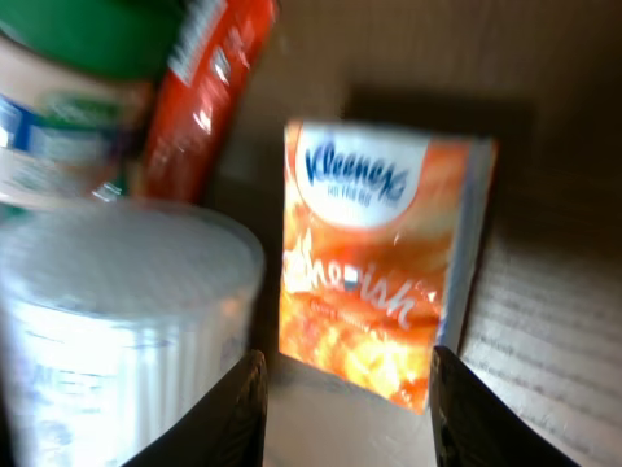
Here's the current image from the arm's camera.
Viewed upside down, would the barcode at (202, 33) look higher in the photo than the white-lidded jar at (125, 278)? Format: JSON
Answer:
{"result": "no"}
Would the NumPy slice img[:, img.shape[1] // 2:] include the barcode at (202, 33)? Format: JSON
Answer:
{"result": "no"}
Which way should the camera turn, left or right, for the white-lidded jar at (125, 278) to leave the frame before whatever is at the centre of the current view does? Format: JSON
Answer:
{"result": "right"}
Someone facing the camera is told to glance toward the white-lidded jar at (125, 278). With 12 o'clock straight ahead, should they glance nearer 3 o'clock or 9 o'clock? Format: JSON
Answer:
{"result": "3 o'clock"}
